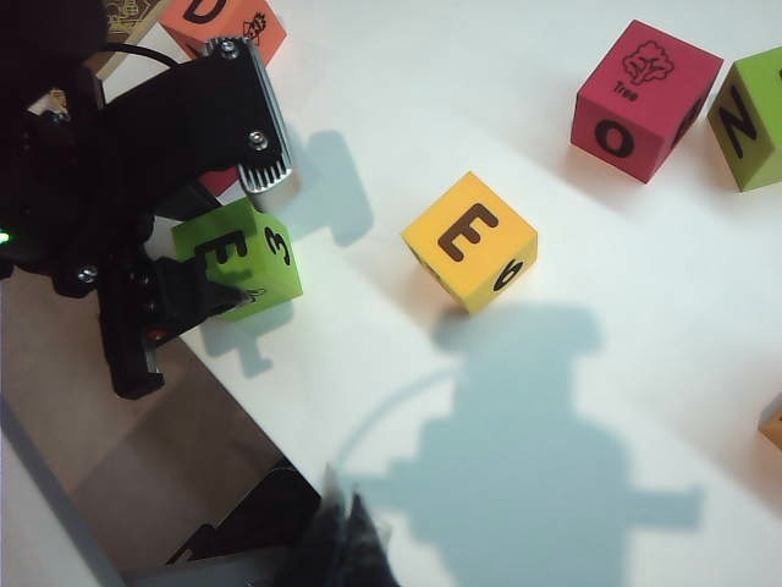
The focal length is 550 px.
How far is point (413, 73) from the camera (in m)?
0.372
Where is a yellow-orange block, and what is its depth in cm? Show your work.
Position in the image: (471, 239)
Opposite edges: (436, 201), (510, 280)
Apparent size = √((510 − 436)² + (280 − 201)²) = 108 px
True size ≈ 5.7 cm
Depth = focal length × true size / apparent size = 550 × 5.7 / 108 = 29.0 cm
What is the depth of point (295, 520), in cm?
94.2
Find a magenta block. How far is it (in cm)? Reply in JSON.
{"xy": [644, 94], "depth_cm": 27.8}
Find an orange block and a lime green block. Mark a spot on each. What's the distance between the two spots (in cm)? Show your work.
Orange block: at (191, 21), depth ≈ 36.1 cm
Lime green block: at (242, 243), depth ≈ 30.9 cm
Offset across the image ≈ 15.5 cm
Depth offset = 36.1 − 30.9 = 5.2 cm
Total distance = √(offset across the image² + depth offset²) = √(15.5² + 5.2²) = 16.3 cm
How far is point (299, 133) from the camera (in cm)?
38.1
